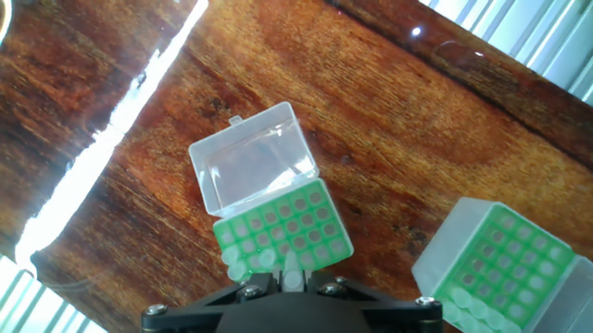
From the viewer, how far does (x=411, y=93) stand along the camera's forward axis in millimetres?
543

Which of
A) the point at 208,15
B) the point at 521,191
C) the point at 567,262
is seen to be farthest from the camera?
the point at 208,15

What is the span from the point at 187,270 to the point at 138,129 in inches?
8.06

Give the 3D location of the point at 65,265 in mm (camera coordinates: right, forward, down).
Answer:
(-327, 589, 143)

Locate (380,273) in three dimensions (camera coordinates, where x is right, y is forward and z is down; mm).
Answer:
(106, 547, 144)

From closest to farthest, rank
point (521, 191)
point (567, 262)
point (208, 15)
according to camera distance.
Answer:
point (567, 262) → point (521, 191) → point (208, 15)

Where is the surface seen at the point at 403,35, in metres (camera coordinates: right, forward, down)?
(0.135, 0.543, -0.165)

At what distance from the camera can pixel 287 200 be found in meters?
0.423

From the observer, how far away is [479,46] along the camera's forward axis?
535 mm

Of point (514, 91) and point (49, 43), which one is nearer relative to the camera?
point (514, 91)

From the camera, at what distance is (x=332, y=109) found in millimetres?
553

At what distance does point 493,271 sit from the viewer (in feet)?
1.325

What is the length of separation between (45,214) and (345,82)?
455mm

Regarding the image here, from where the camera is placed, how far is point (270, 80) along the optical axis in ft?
1.838

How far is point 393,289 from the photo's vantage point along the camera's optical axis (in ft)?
1.789

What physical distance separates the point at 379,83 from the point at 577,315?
352mm

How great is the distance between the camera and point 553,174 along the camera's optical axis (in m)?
0.526

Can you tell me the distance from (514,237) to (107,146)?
0.513 m

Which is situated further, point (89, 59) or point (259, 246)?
point (89, 59)

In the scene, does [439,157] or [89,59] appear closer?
[439,157]

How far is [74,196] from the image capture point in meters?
0.587

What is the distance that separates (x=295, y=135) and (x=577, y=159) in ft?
1.158

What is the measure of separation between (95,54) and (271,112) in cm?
29.2
